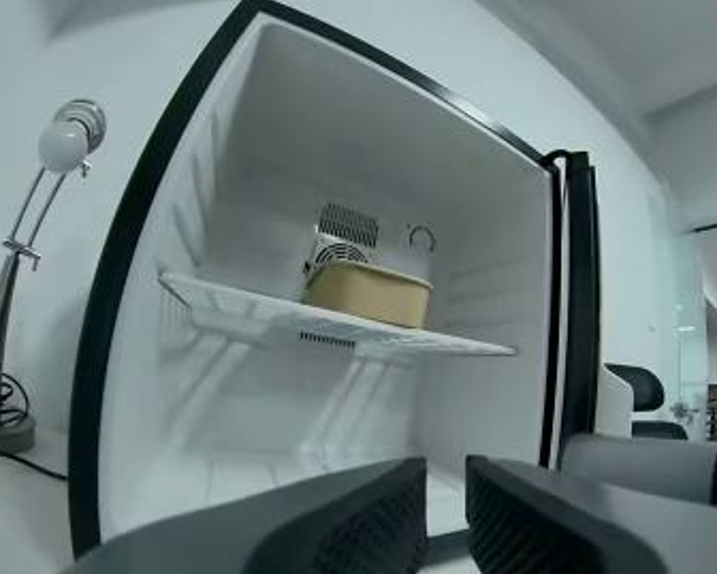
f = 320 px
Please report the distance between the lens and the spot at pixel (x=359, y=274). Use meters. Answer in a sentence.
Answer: The spot at pixel (x=359, y=274) sits 0.288 m from the camera.
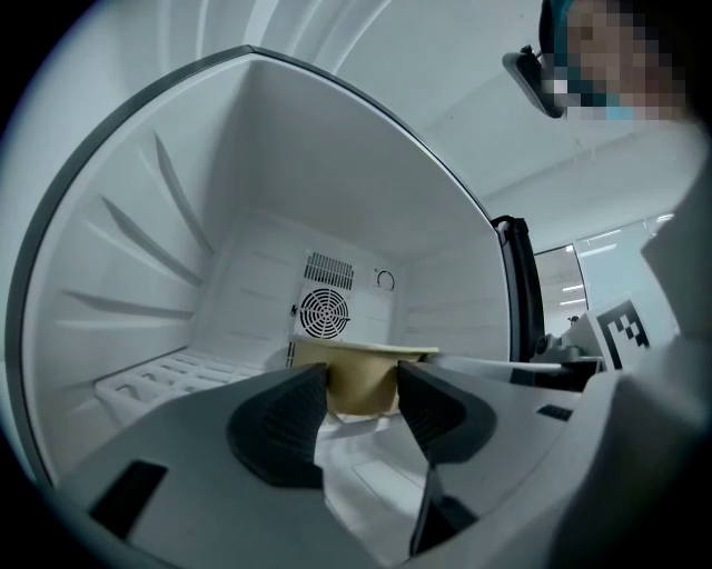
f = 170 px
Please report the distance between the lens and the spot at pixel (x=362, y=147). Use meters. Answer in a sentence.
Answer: The spot at pixel (x=362, y=147) sits 0.139 m from the camera.
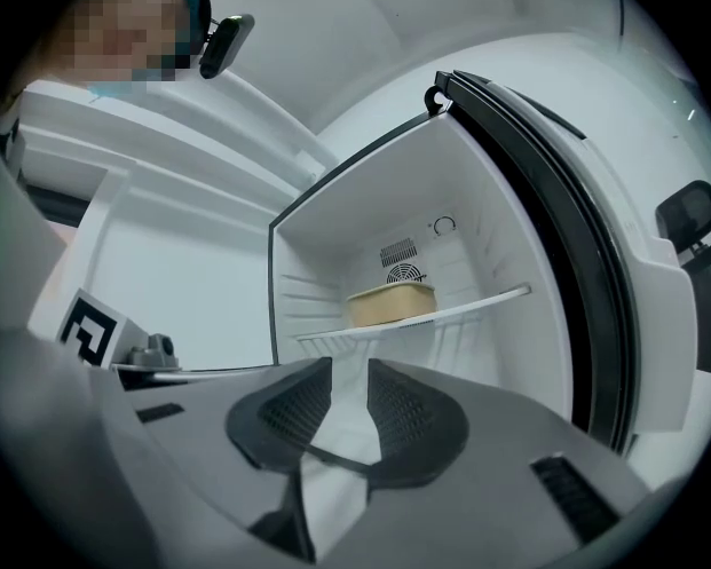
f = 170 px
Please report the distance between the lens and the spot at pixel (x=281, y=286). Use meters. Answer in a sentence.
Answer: The spot at pixel (x=281, y=286) sits 0.325 m from the camera.
